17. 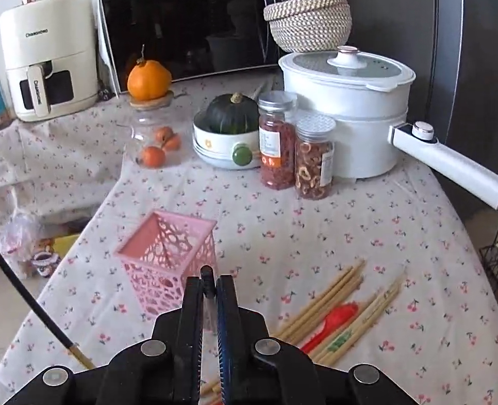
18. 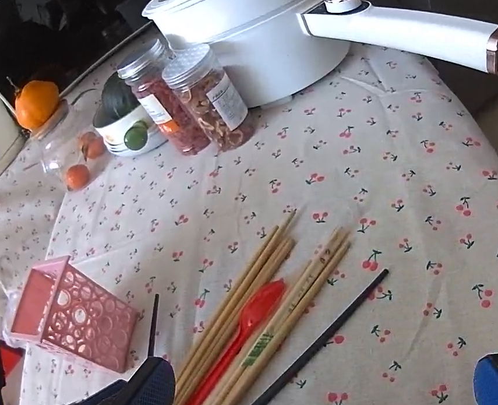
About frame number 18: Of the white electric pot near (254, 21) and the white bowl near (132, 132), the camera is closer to the white electric pot.
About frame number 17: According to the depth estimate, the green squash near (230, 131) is 535 millimeters from the camera.
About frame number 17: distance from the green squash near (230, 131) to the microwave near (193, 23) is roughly 271 millimeters
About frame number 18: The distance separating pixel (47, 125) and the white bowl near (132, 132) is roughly 191 millimeters.
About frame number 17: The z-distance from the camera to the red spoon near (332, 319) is 314 millimeters.
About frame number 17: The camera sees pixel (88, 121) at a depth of 650 millimeters.
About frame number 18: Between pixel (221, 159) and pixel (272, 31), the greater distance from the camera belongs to pixel (221, 159).
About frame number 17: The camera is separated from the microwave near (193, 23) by 584 millimeters.
